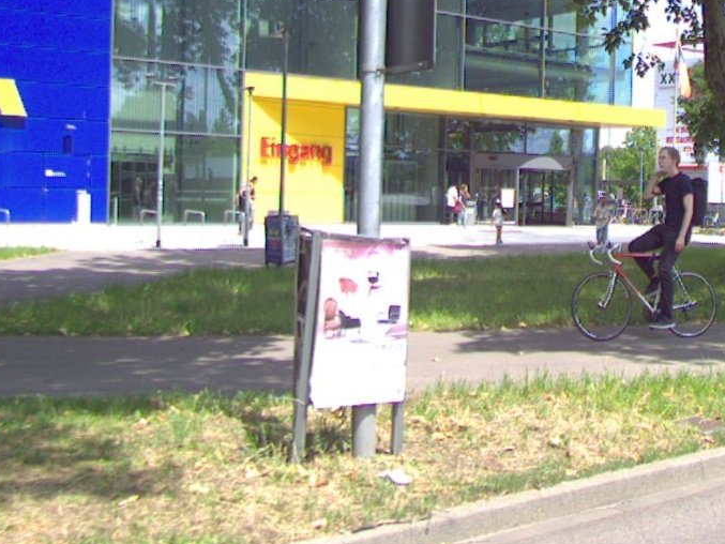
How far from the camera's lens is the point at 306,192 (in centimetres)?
3904

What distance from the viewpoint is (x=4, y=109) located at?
106 ft

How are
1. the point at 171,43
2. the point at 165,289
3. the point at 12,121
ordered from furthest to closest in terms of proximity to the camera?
the point at 171,43 > the point at 12,121 > the point at 165,289

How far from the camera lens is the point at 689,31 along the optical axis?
17587 millimetres

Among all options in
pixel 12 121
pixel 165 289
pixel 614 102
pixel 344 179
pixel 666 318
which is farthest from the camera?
pixel 614 102

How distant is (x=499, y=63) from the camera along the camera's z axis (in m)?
58.2

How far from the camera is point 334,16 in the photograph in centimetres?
5175

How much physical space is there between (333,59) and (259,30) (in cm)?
437

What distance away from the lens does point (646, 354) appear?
9.44 metres

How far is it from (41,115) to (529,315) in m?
24.6

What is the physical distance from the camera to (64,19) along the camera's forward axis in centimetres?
3317

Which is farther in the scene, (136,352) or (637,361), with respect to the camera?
(136,352)

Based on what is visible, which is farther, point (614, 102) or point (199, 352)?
point (614, 102)

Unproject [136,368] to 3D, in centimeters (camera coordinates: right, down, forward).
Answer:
(-188, 77, 922)

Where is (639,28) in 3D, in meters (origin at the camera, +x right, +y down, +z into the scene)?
(4.51, -3.80, 16.76)

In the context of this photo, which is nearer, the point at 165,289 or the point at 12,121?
the point at 165,289

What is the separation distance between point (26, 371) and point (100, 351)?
1.07m

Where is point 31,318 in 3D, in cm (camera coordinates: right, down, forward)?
(-375, 49, 1261)

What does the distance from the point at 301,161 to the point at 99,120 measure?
7.67 metres

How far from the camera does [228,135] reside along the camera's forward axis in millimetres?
36529

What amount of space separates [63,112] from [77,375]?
2606cm

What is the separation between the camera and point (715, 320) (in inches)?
463

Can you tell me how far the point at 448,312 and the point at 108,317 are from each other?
3.81 meters
